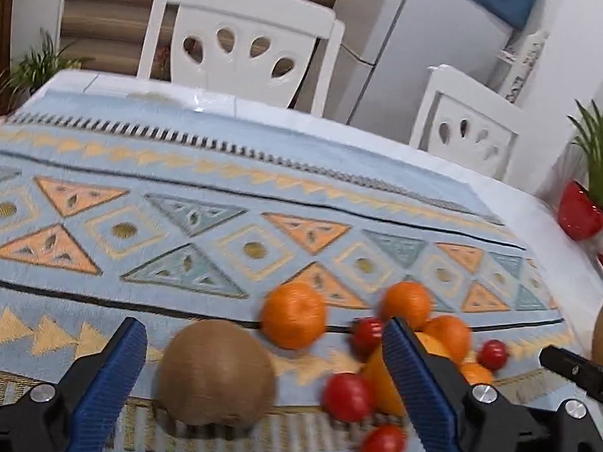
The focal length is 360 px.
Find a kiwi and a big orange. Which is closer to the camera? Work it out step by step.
Kiwi: pixel (214, 370), depth: about 14.9 cm
Big orange: pixel (295, 308), depth: about 21.1 cm
Depths: 14.9 < 21.1
Answer: kiwi
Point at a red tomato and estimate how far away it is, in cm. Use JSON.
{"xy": [346, 394], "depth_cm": 18.5}
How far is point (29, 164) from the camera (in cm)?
26.1
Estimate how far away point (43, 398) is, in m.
0.07
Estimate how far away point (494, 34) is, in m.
0.94
